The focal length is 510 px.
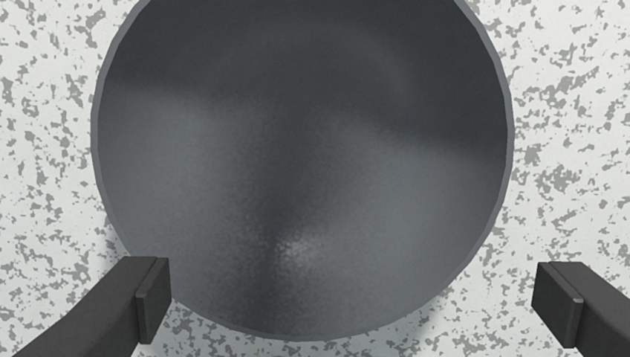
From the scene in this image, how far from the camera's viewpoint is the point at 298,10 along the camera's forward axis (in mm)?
234

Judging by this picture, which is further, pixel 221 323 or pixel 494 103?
pixel 221 323

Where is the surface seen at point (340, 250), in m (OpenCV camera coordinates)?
(0.013, 0.038, 0.265)

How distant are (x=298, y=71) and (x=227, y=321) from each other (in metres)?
0.125

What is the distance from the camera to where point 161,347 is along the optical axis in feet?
0.986

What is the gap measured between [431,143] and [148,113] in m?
0.136

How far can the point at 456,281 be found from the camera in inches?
11.40

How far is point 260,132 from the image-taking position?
0.854 ft

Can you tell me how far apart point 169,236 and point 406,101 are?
13.3 cm

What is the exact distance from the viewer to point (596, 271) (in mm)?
288

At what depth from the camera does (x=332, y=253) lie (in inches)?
10.43

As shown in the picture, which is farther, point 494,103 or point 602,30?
point 602,30

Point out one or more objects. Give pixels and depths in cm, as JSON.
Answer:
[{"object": "bowl", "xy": [303, 155], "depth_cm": 26.4}]

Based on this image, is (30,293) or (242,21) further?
(30,293)

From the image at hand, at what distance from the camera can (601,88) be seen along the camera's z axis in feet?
0.850

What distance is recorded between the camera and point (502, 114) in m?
0.207

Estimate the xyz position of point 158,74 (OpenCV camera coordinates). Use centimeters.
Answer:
(-7.0, -4.7, 22.8)

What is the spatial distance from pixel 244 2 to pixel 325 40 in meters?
0.043
